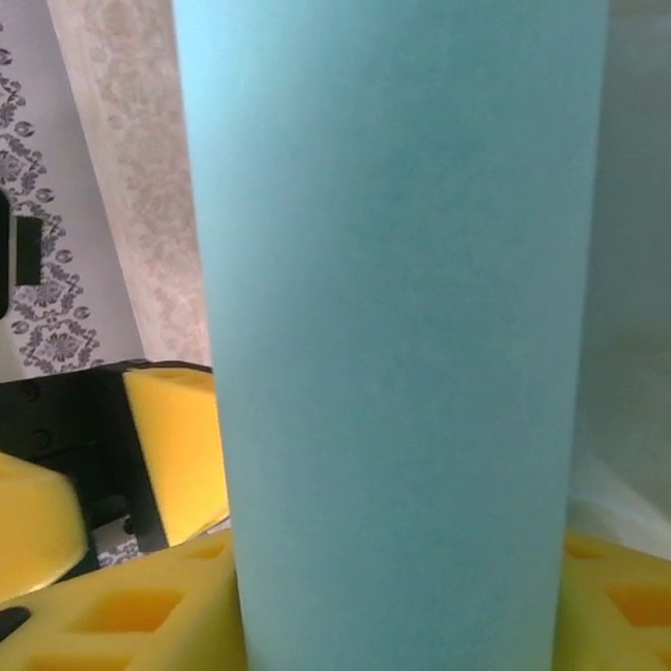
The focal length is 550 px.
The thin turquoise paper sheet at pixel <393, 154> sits 7 cm from the gripper's fingertips.
